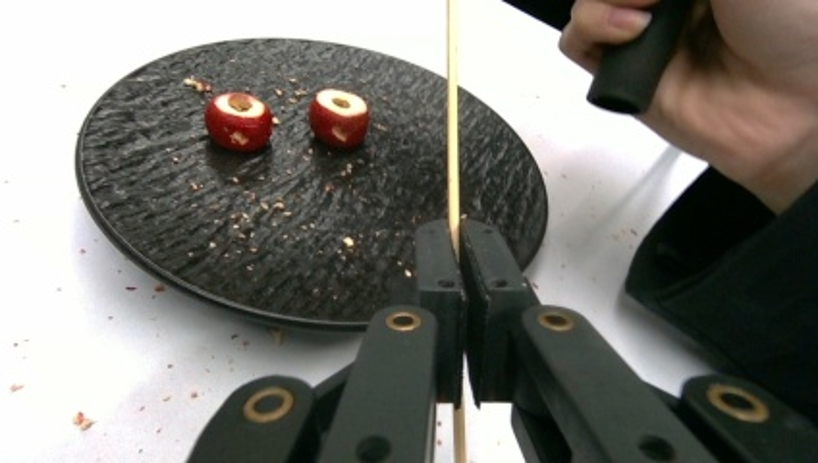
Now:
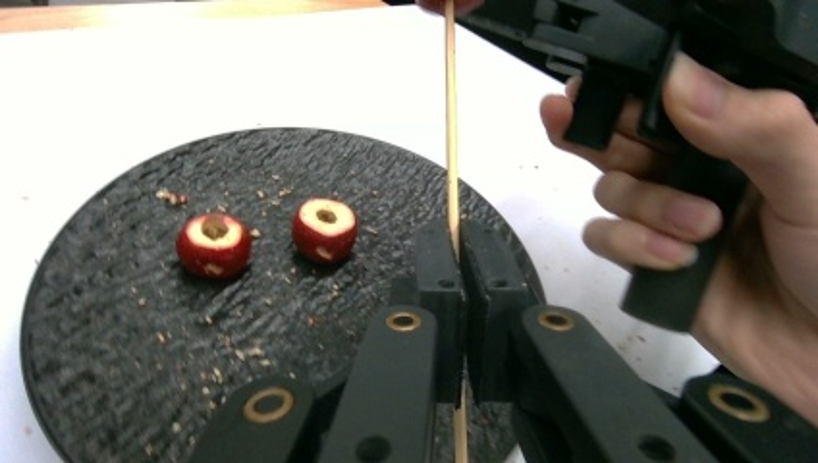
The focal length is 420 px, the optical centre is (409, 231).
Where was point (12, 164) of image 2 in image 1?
[49, 59]
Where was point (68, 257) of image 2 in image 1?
[110, 116]
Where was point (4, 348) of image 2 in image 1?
[57, 192]
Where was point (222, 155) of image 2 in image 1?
[243, 55]
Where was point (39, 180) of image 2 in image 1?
[75, 72]
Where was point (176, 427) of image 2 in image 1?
[212, 244]
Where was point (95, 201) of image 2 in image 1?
[130, 79]
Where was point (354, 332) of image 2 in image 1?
[367, 200]
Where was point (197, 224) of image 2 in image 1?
[224, 98]
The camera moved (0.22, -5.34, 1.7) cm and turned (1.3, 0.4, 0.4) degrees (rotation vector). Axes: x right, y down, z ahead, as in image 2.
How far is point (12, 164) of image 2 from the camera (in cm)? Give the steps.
Match in image 1: (49, 59)
Lens distortion: small
Corrected for the turn = (49, 59) rotated by (-1.3, -0.4, -0.4) degrees = (46, 72)
Parallax in y = 72 - 164 = -92 px
Pixels from centre = 72 - 231 = -159 px
Depth = (focal length × move down - pixels from centre × move ahead) / parallax = (420 × (-5.34) - (-159) × 1.7) / (-92) = (-2242.8 - (-270.3)) / (-92) = -1972.5 / (-92) = 21.4 cm
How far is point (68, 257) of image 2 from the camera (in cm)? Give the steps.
Match in image 1: (110, 116)
Lens distortion: small
Corrected for the turn = (110, 116) rotated by (-1.3, -0.4, -0.4) degrees = (107, 128)
Parallax in y = 128 - 257 = -129 px
Pixels from centre = 128 - 231 = -103 px
Depth = (focal length × move down - pixels from centre × move ahead) / parallax = (420 × (-5.34) - (-103) × 1.7) / (-129) = (-2242.8 - (-175.1)) / (-129) = -2067.7 / (-129) = 16.0 cm
